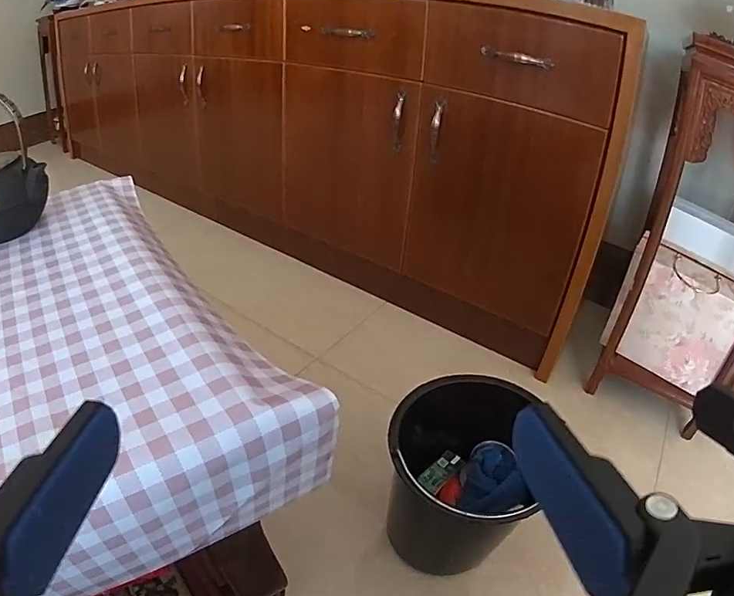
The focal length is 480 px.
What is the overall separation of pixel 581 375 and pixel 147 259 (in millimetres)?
972

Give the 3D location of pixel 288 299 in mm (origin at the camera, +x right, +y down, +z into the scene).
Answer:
(-200, 6, 1188)

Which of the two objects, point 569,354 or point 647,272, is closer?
point 647,272

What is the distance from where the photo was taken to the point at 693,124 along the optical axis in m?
0.635

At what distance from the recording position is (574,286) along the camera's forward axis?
0.881 meters

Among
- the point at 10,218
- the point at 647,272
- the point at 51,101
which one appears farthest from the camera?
the point at 51,101

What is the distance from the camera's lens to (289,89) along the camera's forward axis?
107.0cm

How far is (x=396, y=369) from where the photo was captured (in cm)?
101.7

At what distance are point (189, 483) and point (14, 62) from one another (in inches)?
110.27

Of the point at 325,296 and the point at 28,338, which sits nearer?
the point at 28,338

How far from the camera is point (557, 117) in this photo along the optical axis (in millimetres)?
759

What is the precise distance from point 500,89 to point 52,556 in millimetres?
905

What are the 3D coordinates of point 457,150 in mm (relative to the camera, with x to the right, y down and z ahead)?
(186, -292, 907)

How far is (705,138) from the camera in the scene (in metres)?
0.640

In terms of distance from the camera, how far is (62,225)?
0.502 meters

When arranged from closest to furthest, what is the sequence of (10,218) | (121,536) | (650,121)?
(121,536) → (10,218) → (650,121)

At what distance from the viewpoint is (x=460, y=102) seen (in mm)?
852

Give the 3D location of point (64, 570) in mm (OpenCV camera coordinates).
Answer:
(-197, 192, 232)

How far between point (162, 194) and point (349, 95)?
38.39 inches

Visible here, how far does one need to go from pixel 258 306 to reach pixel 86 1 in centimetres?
210.0

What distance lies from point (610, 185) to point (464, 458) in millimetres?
539

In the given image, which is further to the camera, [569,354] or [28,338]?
[569,354]

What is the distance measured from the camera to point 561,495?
0.289 feet
